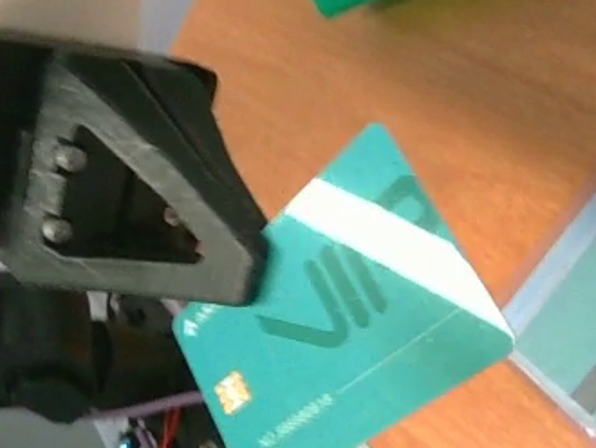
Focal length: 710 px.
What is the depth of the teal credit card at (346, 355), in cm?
15.9
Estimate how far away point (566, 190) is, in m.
0.35
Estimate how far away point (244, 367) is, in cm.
17.4
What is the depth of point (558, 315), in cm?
32.1
